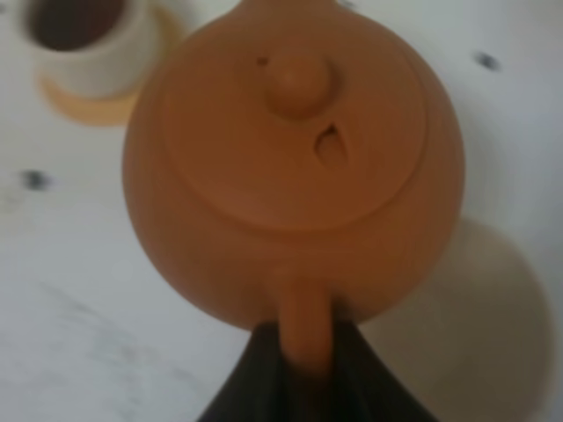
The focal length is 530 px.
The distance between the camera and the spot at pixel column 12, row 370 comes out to 9 in.
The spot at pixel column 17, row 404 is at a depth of 9 in.
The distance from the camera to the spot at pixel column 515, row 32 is 10 in.
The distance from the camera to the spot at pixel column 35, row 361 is 9 in.
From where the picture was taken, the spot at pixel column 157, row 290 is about 9 in away.
